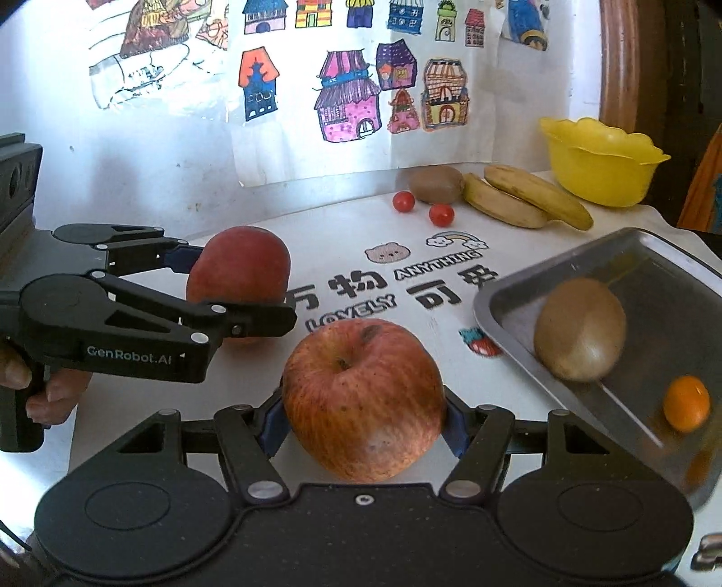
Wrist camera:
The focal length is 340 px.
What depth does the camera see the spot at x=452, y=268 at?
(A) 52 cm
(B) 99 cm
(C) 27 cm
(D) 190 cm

C

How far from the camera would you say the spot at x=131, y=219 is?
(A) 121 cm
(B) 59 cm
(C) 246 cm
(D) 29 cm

D

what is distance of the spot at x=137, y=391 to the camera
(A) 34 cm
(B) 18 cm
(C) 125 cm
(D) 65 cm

B

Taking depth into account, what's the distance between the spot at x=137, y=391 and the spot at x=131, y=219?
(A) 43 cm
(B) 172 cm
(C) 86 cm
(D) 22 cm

D

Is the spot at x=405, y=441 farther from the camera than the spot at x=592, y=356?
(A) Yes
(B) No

B

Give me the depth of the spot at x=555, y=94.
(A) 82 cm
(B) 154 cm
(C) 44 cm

C

